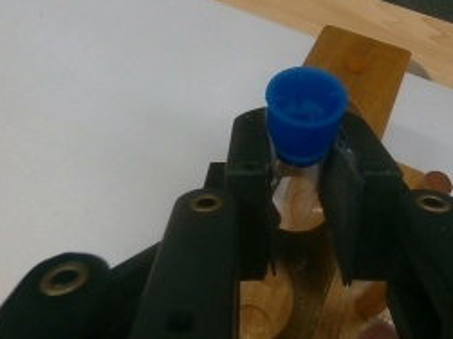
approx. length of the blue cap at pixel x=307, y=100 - 0.7 inches
